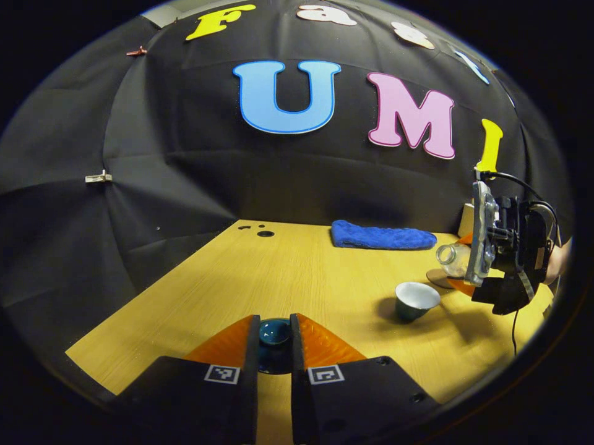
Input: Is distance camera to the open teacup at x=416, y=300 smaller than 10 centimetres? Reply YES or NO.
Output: NO
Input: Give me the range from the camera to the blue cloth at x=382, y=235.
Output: Around 65.6 centimetres.
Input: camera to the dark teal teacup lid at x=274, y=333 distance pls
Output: About 11.3 centimetres.
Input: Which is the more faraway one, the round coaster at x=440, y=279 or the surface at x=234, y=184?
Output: That would be the surface at x=234, y=184.
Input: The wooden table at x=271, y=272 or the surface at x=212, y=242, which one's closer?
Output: The wooden table at x=271, y=272 is nearer.
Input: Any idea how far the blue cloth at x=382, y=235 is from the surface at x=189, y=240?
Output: The distance is about 74.8 centimetres.
